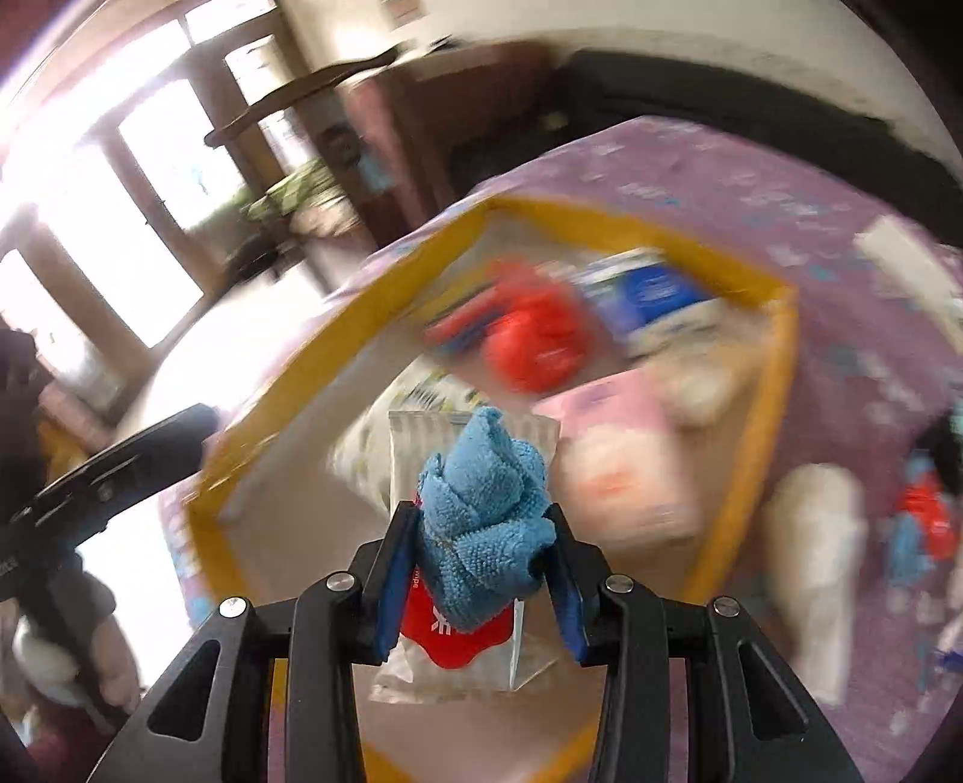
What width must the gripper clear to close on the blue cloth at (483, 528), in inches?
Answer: About 1.3 in across.
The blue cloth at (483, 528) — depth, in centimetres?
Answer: Maybe 9.3 cm.
